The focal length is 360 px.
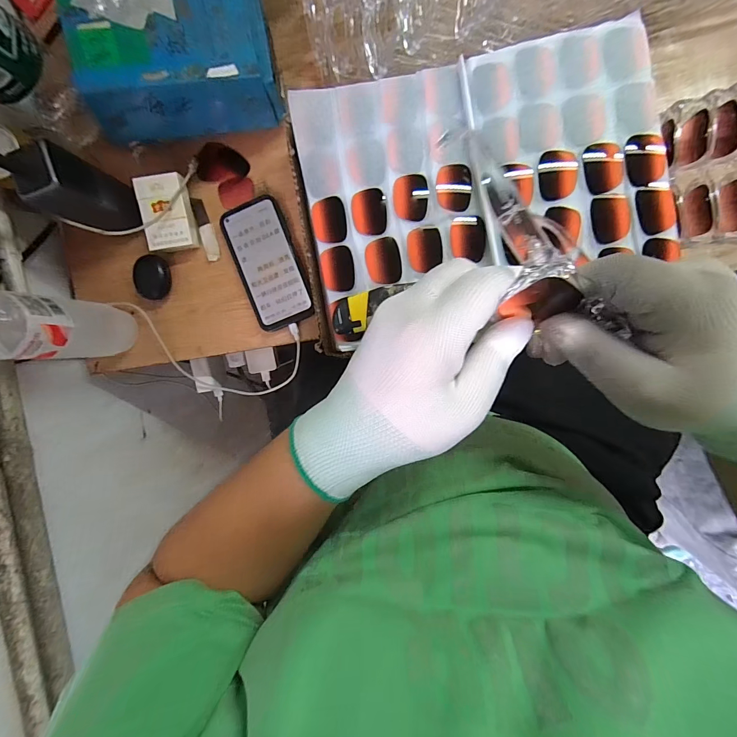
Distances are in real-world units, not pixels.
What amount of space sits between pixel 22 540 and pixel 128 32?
21.26 inches

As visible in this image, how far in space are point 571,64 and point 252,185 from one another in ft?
1.251

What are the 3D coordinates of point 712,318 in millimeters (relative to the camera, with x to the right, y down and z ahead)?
(154, -23, 160)

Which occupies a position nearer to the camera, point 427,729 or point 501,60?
point 427,729

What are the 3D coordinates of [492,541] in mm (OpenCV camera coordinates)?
(84, 118, 242)

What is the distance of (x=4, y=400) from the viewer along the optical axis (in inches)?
15.26

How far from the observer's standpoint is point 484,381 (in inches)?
7.34

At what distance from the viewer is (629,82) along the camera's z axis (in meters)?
0.351

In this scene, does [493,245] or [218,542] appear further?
[493,245]

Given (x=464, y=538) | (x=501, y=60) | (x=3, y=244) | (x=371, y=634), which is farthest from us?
(x=3, y=244)

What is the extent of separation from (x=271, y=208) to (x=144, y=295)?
214 mm

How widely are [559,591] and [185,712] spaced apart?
0.229 metres

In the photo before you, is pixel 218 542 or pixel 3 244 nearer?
pixel 218 542

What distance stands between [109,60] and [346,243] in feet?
0.946

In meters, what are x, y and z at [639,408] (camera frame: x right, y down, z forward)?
(0.145, 0.021, 0.190)

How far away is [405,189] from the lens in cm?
38.0

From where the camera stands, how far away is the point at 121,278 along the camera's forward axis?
51.3 centimetres

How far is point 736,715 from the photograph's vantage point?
0.540 ft

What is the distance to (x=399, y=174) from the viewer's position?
38.1 centimetres

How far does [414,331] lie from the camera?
0.165 meters

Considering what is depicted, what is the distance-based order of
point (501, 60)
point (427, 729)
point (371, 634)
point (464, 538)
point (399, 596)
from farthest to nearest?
point (501, 60), point (464, 538), point (399, 596), point (371, 634), point (427, 729)

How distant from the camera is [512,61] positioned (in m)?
0.360

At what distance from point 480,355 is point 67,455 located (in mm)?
578
